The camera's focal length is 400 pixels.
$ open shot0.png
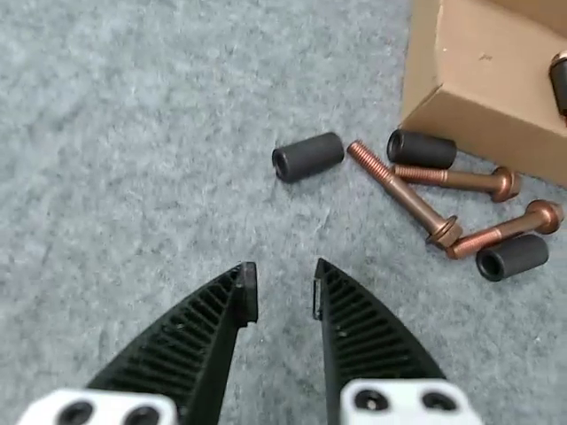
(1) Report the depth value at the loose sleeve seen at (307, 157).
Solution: About 211mm.
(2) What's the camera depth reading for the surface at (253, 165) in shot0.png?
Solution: About 223mm.
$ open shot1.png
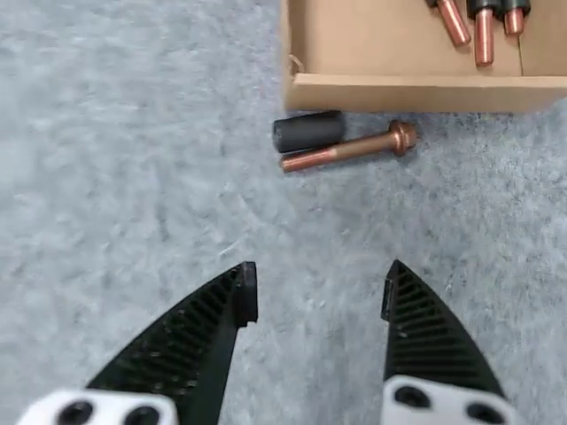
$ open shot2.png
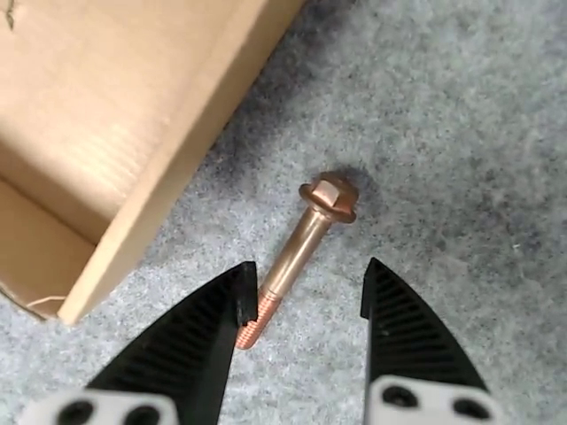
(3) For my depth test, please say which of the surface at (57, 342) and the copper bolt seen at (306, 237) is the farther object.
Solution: The surface at (57, 342).
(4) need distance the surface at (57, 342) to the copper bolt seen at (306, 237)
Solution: About 125mm.
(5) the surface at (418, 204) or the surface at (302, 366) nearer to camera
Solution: The surface at (418, 204).
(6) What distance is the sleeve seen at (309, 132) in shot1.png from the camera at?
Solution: About 219mm.
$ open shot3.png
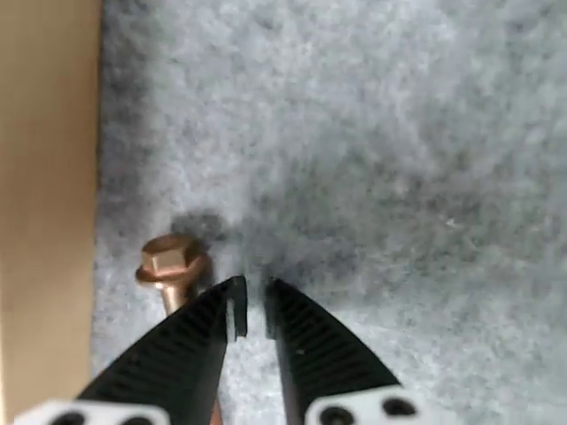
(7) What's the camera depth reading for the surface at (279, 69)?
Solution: About 102mm.
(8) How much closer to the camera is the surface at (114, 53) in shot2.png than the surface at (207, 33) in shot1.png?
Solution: 87mm.
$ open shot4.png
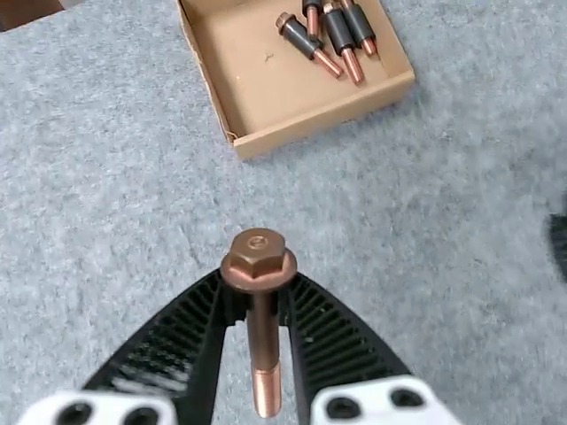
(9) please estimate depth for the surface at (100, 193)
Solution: About 385mm.
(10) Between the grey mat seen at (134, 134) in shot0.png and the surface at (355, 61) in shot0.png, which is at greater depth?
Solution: The surface at (355, 61) in shot0.png.
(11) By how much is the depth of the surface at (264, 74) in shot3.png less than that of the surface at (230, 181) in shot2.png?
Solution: 47mm.
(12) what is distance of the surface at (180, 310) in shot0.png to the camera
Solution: About 108mm.
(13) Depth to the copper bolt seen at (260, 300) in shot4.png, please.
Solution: About 121mm.
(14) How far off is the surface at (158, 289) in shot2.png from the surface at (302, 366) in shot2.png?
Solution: About 67mm.
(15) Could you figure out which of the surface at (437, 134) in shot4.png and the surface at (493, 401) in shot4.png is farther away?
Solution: The surface at (437, 134) in shot4.png.
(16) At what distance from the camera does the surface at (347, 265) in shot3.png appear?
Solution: About 118mm.
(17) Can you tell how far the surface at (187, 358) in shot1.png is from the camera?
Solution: About 91mm.
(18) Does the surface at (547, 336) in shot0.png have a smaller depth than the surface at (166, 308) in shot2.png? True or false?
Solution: False.
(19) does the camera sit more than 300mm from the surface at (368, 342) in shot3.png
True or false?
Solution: False.
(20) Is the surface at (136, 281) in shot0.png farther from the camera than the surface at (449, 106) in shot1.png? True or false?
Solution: False.
